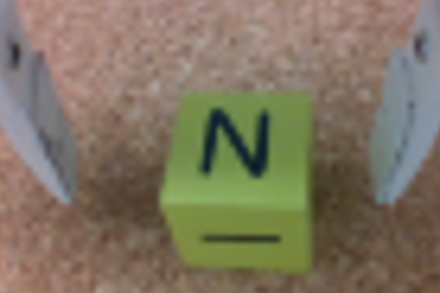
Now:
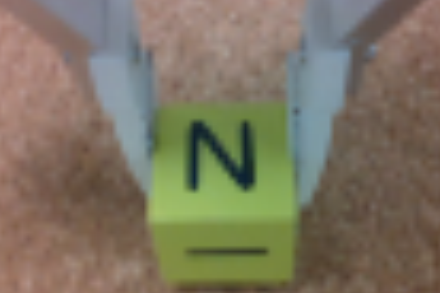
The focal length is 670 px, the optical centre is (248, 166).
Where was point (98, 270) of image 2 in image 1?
[116, 235]
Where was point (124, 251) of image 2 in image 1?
[142, 219]
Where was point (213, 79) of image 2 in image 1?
[249, 62]
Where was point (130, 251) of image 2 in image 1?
[148, 219]
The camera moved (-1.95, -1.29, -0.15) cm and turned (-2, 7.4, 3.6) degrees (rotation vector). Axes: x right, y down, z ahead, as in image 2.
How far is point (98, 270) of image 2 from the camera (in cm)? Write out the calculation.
Match in image 1: (116, 235)
Lens distortion: small
Without the rotation = (116, 235) rotated by (2, -7.4, -3.6) degrees = (28, 225)
Shift in x = 28 - 98 = -70 px
Pixels from centre = 28 - 248 = -220 px
Depth = (focal length * move right - pixels from centre * move ahead) / shift = (670 * (-1.95) - (-220) * (-0.15)) / (-70) = (-1306.5 - 33) / (-70) = -1339.5 / (-70) = 19.1 cm
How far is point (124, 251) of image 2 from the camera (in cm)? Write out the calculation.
Match in image 1: (142, 219)
Lens distortion: small
Without the rotation = (142, 219) rotated by (2, -7.4, -3.6) degrees = (54, 206)
Shift in x = 54 - 124 = -70 px
Pixels from centre = 54 - 248 = -194 px
Depth = (focal length * move right - pixels from centre * move ahead) / shift = (670 * (-1.95) - (-194) * (-0.15)) / (-70) = (-1306.5 - 29.1) / (-70) = -1335.6 / (-70) = 19.1 cm
